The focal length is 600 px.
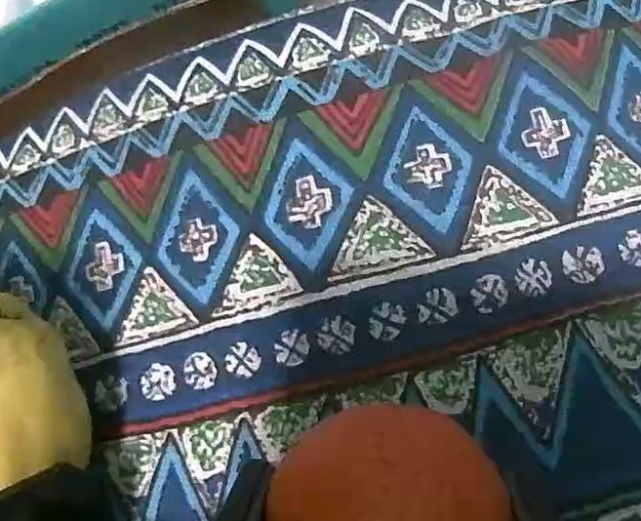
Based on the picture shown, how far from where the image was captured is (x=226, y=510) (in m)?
0.10

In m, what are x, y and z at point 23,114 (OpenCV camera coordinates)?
(-0.204, -0.104, 0.371)

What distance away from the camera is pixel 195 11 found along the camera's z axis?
0.35 metres

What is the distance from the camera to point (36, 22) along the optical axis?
0.32 meters

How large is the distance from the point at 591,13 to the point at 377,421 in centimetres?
15.1

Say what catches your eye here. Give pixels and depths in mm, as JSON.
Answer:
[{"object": "teal cardboard box", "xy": [52, 30], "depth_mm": 329}]

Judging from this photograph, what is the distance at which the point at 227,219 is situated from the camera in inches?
7.31

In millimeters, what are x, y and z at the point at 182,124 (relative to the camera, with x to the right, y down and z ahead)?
(-46, -45, 192)

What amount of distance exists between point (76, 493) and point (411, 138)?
13.6cm

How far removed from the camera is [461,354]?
0.15m

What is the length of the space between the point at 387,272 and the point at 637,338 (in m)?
0.07

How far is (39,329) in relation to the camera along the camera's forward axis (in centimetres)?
14.8

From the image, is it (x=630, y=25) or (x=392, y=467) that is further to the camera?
(x=630, y=25)

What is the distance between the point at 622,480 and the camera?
12.8 cm

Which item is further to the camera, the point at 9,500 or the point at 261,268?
the point at 261,268

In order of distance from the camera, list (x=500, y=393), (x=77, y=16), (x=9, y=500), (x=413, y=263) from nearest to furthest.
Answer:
(x=9, y=500)
(x=500, y=393)
(x=413, y=263)
(x=77, y=16)

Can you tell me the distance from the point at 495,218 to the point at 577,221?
24 millimetres

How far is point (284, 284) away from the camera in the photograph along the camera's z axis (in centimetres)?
17.6
